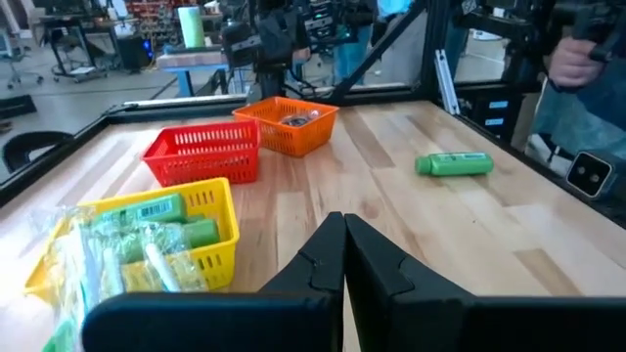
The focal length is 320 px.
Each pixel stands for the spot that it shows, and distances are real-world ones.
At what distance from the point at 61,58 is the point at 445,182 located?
611.6 centimetres

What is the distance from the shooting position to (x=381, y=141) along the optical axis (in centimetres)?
56.7

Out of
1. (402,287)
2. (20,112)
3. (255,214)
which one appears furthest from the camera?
(20,112)

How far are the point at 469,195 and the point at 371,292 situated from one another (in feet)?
1.250

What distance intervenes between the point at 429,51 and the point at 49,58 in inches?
232.93

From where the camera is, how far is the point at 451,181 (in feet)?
1.430

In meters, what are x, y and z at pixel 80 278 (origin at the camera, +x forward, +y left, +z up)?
(0.192, 0.143, -0.061)

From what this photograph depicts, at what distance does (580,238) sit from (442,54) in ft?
1.720

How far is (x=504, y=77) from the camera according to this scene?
0.810 metres

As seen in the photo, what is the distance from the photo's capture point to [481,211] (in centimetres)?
37.2

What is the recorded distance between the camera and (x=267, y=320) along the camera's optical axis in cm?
3.4

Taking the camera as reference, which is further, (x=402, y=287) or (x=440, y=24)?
(x=440, y=24)

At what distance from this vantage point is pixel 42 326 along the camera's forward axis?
264 mm

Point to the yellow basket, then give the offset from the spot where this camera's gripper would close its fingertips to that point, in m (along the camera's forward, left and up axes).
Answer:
(226, 255), offset (0.158, 0.085, -0.046)

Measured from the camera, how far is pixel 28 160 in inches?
21.31

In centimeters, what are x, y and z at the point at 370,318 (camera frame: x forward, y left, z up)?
(7.4, -1.3, -3.3)

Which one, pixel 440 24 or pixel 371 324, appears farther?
pixel 440 24

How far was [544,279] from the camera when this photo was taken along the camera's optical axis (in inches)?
11.09
